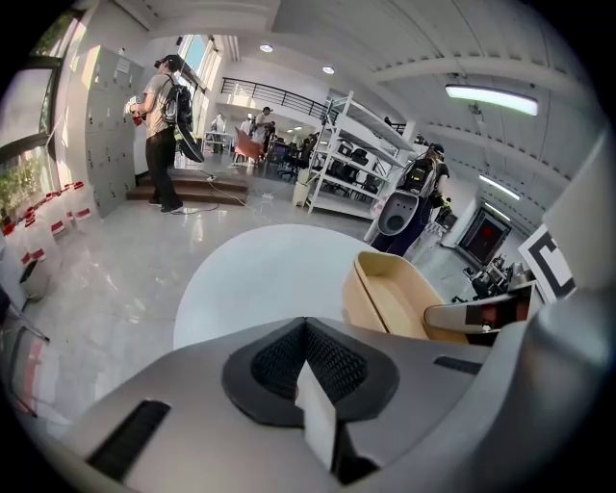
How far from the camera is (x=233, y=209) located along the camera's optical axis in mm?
1730

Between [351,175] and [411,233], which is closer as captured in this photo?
[411,233]

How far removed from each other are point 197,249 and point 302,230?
3.586 ft

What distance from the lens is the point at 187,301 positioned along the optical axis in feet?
0.49

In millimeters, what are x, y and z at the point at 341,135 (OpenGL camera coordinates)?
(630, 1892, -1996)

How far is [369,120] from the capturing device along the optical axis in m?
1.78

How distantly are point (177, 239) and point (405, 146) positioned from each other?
387.8 cm

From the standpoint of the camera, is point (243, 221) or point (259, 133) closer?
point (243, 221)

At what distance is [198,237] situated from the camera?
45.54 inches

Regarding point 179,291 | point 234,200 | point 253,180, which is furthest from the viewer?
point 253,180

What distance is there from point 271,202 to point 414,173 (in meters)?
1.94

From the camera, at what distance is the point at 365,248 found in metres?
0.40

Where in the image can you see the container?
[395, 294]

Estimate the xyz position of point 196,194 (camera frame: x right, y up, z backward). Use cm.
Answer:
(-140.8, 73.5, -160.0)

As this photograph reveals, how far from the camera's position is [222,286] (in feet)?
0.61

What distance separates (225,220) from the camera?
4.825 feet

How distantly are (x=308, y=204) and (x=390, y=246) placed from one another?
150.8 cm

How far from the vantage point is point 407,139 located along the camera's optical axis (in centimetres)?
238.7

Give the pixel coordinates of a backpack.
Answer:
(165, 116)
